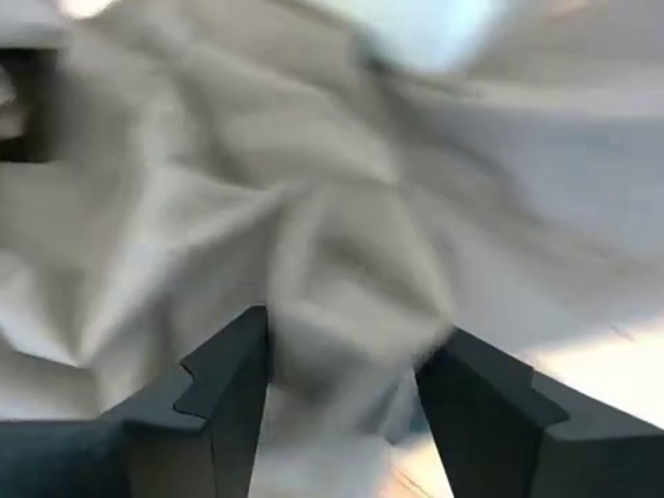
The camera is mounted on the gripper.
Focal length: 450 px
- Work out how far the point at (515, 364) is from the camera's viewpoint. I need it in millimetres. Number only.
= 78
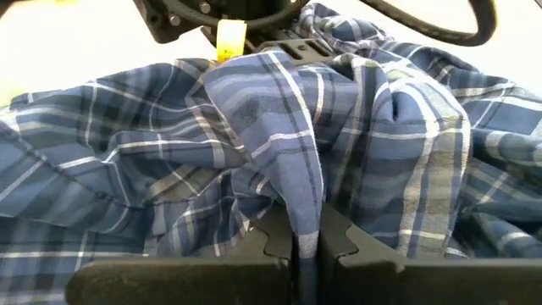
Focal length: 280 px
- Work out how far the point at (504, 69) is from the camera's viewpoint. I need it in millimetres. Number only.
= 271
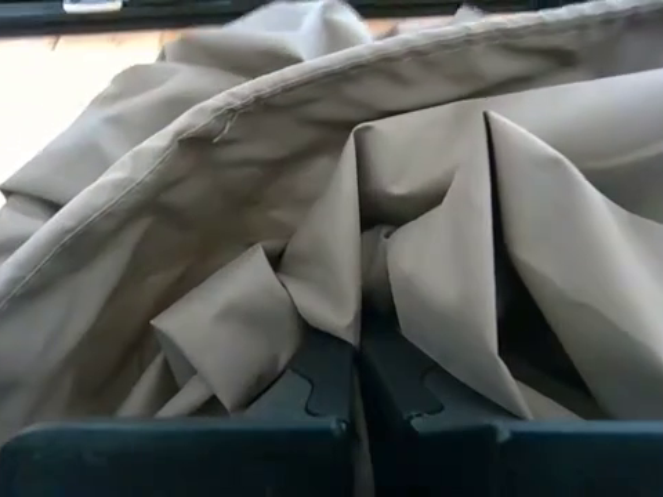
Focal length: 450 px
- Work out how far the point at (642, 314) is from the camera's viewpoint. I need it in millimetres. Number only.
= 74
